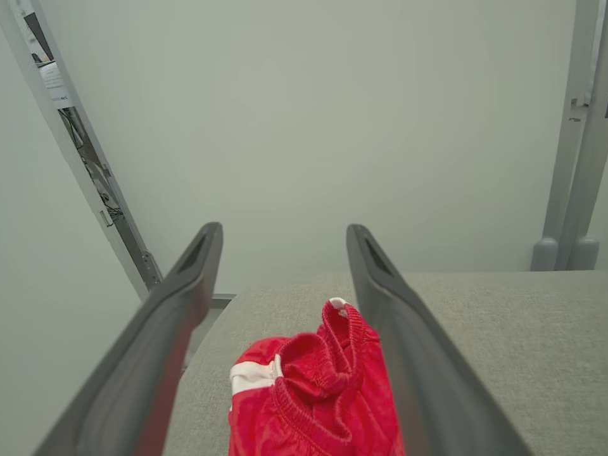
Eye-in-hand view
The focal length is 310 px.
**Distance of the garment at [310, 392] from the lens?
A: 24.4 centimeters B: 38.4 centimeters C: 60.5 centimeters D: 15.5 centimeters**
A

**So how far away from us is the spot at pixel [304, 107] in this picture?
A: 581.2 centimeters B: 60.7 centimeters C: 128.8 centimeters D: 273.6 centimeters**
B

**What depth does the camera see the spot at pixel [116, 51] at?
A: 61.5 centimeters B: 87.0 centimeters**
A

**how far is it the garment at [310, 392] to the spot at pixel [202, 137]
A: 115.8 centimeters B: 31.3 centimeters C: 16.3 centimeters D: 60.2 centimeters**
D

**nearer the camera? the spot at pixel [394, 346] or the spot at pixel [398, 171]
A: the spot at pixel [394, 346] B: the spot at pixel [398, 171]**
A

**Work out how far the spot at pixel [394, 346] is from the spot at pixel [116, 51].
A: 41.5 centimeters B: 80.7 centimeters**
B

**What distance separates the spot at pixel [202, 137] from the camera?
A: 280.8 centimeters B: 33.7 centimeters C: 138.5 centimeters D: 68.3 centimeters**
D

